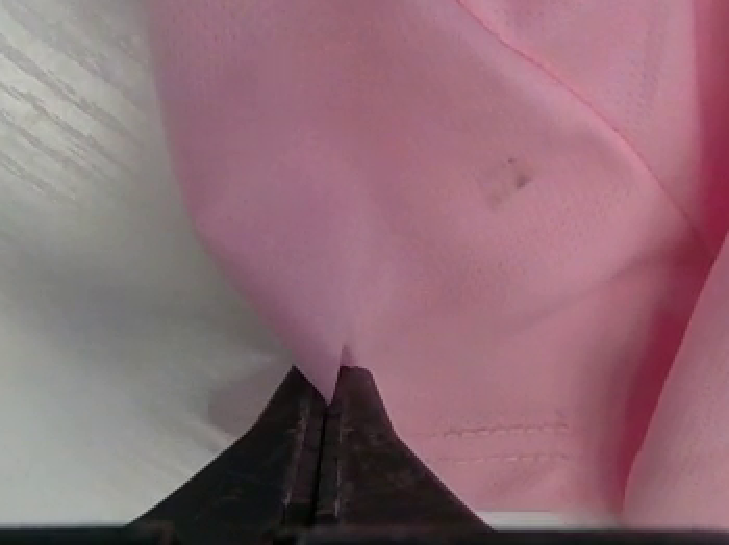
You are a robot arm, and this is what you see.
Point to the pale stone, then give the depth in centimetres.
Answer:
I don't see the pale stone anywhere in the frame.
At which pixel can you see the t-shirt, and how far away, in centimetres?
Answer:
(525, 159), 13.6 cm
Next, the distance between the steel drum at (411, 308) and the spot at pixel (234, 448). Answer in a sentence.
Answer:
This photo doesn't show any steel drum.
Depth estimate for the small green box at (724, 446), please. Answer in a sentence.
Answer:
I can't see the small green box here.
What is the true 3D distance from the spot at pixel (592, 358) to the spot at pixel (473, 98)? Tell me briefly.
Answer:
Just about 6.0 cm.
